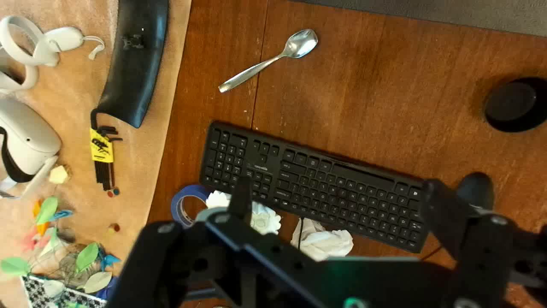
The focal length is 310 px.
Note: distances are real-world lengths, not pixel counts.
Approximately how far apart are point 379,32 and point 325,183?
274mm

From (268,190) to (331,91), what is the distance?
8.81 inches

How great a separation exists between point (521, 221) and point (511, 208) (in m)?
0.029

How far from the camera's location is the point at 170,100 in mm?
625

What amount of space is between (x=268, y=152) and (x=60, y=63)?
1.561ft

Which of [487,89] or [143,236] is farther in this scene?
[487,89]

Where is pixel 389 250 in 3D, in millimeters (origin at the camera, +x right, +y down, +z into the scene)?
(223, 187, 616)

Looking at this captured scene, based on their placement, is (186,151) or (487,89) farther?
(186,151)

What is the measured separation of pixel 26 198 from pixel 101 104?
0.385m

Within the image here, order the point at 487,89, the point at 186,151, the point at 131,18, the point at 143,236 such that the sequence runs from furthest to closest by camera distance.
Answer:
the point at 186,151
the point at 131,18
the point at 487,89
the point at 143,236

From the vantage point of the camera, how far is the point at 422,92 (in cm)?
51.6

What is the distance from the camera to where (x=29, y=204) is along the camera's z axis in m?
0.787

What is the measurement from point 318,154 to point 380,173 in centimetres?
11.5

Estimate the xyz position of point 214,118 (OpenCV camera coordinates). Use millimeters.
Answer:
(-121, -72, 619)

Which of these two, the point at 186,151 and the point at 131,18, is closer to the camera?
the point at 131,18

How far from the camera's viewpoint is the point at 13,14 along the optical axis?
643 millimetres

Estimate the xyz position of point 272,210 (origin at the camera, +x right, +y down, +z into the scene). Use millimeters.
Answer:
(-7, 111, 626)

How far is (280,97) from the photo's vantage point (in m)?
0.575

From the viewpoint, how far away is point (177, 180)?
0.682 metres

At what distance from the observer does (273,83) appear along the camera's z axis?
22.43 inches

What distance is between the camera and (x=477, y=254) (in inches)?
3.56

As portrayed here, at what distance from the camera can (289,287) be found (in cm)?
7.9

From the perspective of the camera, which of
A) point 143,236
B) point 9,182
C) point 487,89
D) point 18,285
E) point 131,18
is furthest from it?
point 18,285
